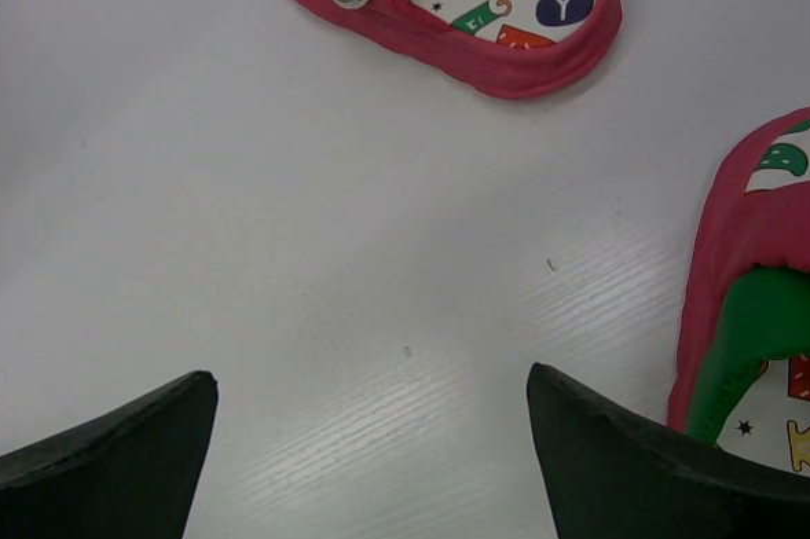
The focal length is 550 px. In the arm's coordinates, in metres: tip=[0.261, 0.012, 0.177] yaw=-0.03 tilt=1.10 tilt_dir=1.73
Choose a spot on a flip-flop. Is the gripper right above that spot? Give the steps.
Flip-flop: pixel (516, 37)
Spot straight below the gripper: (483, 397)
Gap right in the image ≈ 0.035 m
Gap up in the image ≈ 0.175 m
Image right, in the arm's axes = (cos(yaw), sin(yaw)) = (cos(-0.03), sin(-0.03)) = (1.000, -0.030)
Image up, in the arm's axes = (-sin(yaw), cos(yaw)) = (0.030, 1.000)
Move = gap right * image right + gap up * image up = 0.035 * (1.000, -0.030) + 0.175 * (0.030, 1.000) = (0.040, 0.174) m
Target = tip + move = (0.261, 0.012) + (0.040, 0.174) = (0.301, 0.186) m
Distance to move = sqrt(0.040^2 + 0.174^2) = 0.179 m
Lined up (within 0.02 m)? 0.179 >= 0.02, so no
